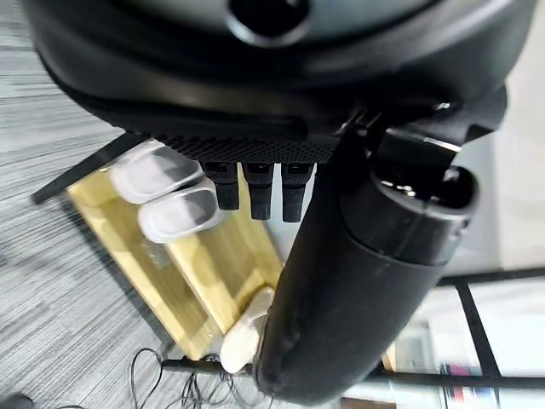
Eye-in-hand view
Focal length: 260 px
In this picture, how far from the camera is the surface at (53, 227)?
61.8 centimetres
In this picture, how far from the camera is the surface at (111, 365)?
67.5 centimetres
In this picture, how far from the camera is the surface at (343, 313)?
7.2 centimetres
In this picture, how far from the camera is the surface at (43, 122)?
62.9 centimetres
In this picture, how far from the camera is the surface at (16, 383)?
51.8 centimetres
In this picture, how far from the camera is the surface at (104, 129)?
75.3 centimetres
